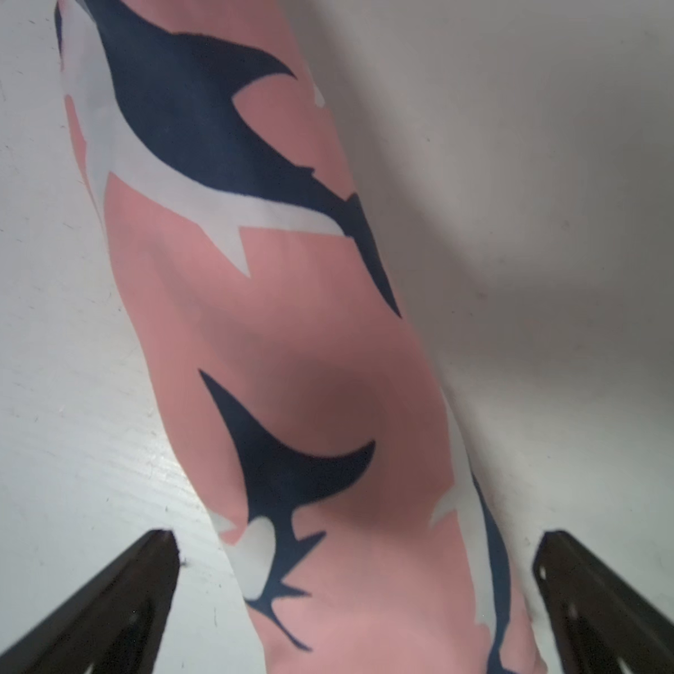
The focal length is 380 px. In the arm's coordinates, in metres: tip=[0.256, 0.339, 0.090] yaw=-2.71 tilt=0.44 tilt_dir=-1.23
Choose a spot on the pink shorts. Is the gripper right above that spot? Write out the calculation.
Pink shorts: at (309, 349)
Spot straight below the gripper: (352, 510)
Offset right in the picture ≈ -0.013 m
Offset up in the picture ≈ 0.046 m
Picture right, in the arm's axes = (cos(yaw), sin(yaw)) = (cos(-2.71), sin(-2.71)) = (-0.908, -0.418)
Picture up, in the arm's axes = (-sin(yaw), cos(yaw)) = (0.418, -0.908)
Move = offset right × picture right + offset up × picture up = -0.013 × (-0.908, -0.418) + 0.046 × (0.418, -0.908) = (0.031, -0.036) m
New position = tip + move = (0.256, 0.339) + (0.031, -0.036) = (0.287, 0.303) m
Distance to move = √(0.031² + (-0.036)²) = 0.048 m
Lined up (within 0.02 m)? 0.048 ≥ 0.02, so no
